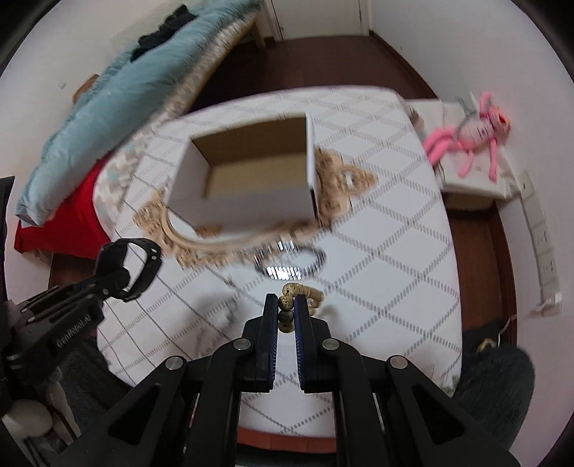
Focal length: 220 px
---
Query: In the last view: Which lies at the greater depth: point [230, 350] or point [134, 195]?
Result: Point [134, 195] is the more distant one.
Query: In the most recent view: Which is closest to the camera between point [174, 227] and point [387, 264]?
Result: I'd say point [387, 264].
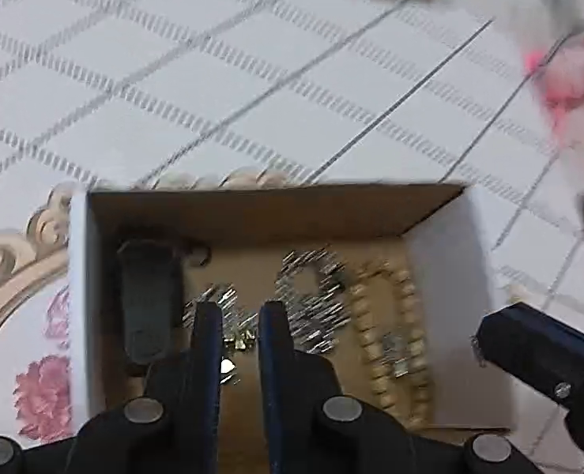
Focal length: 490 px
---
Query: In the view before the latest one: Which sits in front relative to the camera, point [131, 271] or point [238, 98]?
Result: It's point [131, 271].
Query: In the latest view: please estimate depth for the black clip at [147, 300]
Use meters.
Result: 0.180 meters or so.
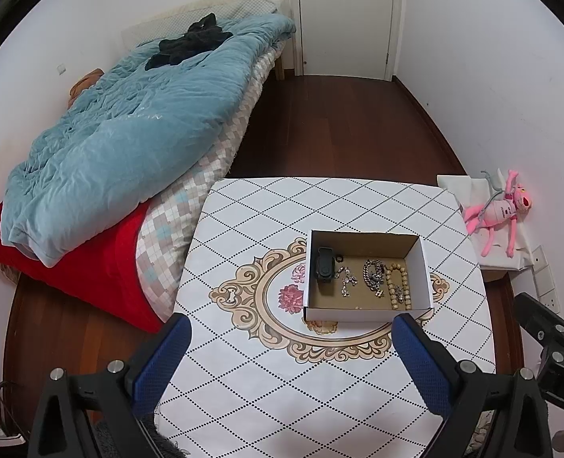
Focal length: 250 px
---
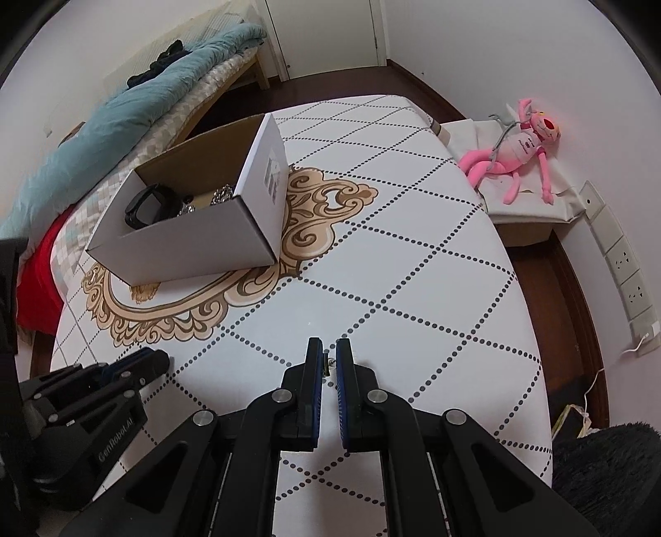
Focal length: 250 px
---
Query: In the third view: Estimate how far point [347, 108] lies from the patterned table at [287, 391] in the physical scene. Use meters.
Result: Close to 1.720 meters.
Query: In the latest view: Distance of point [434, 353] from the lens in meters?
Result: Roughly 0.139 meters.
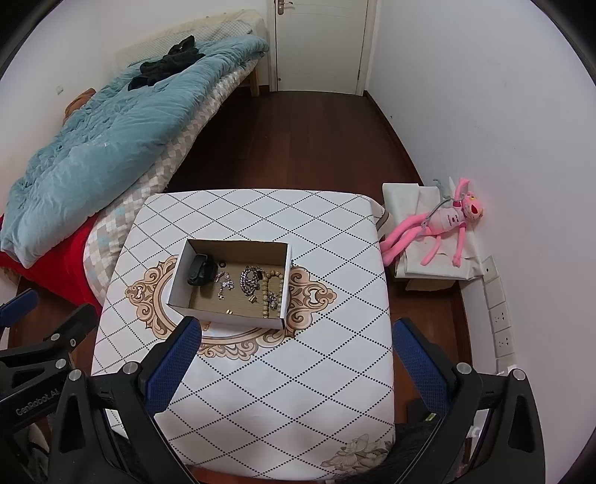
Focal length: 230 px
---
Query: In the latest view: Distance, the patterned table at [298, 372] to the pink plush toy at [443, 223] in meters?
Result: Somewhere around 0.723 meters.
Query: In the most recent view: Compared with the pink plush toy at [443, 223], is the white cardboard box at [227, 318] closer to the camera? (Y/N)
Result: Y
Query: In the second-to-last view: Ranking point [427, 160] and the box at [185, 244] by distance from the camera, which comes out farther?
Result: Point [427, 160], by depth.
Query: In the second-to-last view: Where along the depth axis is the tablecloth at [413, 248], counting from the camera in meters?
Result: Roughly 0.176 meters.
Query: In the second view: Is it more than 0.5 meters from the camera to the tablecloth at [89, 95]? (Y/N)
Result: N
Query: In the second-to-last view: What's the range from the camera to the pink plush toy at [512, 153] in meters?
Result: Depth: 0.489 meters.
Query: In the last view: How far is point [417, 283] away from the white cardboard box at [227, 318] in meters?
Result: Looks like 0.673 meters.
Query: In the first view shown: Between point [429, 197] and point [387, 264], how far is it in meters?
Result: 0.115 meters
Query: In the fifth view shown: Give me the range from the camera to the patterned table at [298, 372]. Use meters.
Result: Its depth is about 0.317 meters.
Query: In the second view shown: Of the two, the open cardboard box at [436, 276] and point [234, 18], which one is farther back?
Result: Farther: point [234, 18]
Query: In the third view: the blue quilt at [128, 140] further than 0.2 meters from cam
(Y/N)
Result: Y
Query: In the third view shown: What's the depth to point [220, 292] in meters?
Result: 0.384 meters from the camera.
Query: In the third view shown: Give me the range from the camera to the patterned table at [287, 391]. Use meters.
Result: That's 0.287 meters.
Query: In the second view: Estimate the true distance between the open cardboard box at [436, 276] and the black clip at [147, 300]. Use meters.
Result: That's roughly 0.147 meters.
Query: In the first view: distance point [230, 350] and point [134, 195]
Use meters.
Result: I get 0.432 meters.
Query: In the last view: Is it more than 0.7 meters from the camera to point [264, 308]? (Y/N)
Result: N
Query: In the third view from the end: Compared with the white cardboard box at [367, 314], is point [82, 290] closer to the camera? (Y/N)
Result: N
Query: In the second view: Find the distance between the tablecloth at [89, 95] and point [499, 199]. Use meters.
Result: I'd say 0.273 meters.
